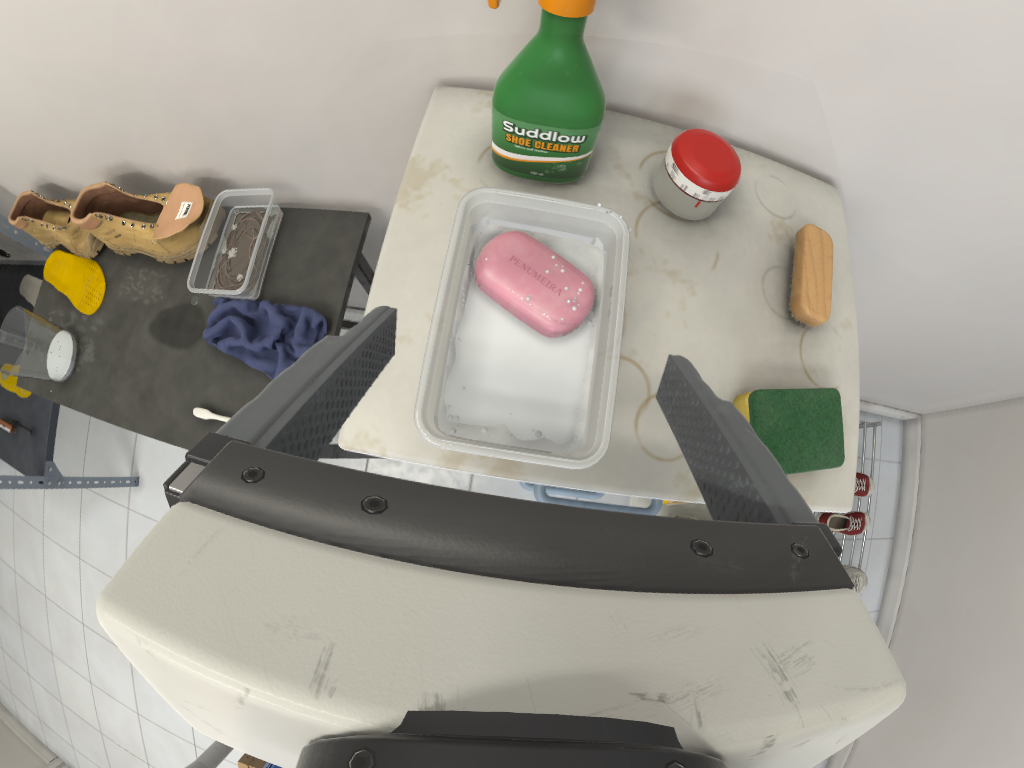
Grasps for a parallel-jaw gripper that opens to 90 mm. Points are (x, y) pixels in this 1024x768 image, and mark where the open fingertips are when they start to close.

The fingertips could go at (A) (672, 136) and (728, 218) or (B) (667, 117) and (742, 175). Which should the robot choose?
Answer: A

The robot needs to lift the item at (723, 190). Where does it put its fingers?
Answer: [[655, 147], [735, 206]]

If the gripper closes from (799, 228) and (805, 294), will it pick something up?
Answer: No

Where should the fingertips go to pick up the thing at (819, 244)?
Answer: [[772, 292], [819, 337]]

